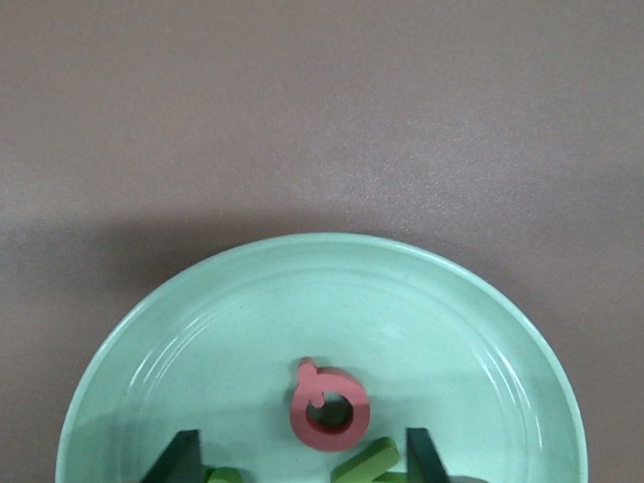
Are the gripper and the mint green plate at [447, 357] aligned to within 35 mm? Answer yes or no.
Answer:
No
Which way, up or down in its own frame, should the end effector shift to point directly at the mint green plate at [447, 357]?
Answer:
Up
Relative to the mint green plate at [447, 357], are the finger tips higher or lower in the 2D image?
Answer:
Lower
